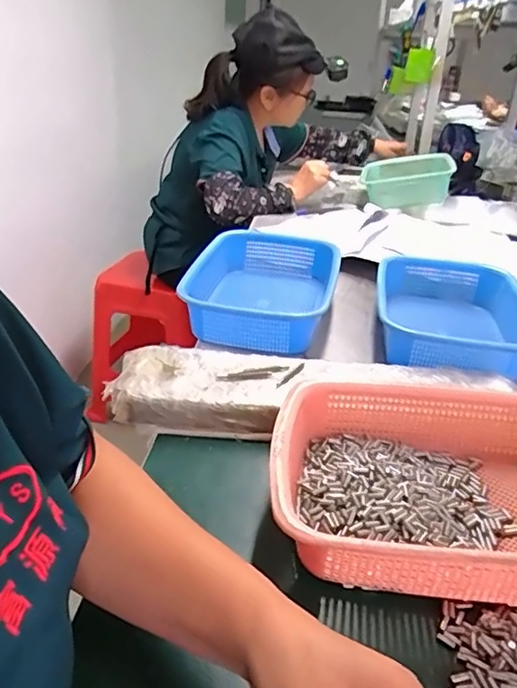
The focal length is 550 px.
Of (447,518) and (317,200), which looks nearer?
(447,518)

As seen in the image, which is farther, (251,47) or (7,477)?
(251,47)

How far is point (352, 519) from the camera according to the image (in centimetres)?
45.0

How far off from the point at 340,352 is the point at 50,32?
5.375 feet

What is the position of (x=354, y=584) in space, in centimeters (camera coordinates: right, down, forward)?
(7.3, 18.4, 41.7)

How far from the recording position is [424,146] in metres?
1.504

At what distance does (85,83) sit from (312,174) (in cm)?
109.4

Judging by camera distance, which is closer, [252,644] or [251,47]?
[252,644]

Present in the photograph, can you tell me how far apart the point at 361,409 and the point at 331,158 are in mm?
1202

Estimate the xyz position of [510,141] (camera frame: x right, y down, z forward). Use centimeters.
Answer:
(70.9, -57.1, 153.8)

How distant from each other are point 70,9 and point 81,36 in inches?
3.12

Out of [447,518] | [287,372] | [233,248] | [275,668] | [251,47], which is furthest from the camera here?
[251,47]

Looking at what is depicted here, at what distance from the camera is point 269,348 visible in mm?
714

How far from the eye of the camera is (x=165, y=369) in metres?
0.609

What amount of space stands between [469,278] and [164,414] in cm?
55.0

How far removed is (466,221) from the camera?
4.179ft

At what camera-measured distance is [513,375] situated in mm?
663

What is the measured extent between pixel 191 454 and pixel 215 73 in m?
1.001

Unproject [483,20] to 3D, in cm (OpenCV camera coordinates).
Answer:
(44.2, -63.8, 107.6)

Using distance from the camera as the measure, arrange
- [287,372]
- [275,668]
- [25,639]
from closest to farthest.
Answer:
[25,639]
[275,668]
[287,372]

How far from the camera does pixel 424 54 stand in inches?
54.45

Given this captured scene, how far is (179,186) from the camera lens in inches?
54.01

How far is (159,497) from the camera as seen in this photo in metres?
0.376
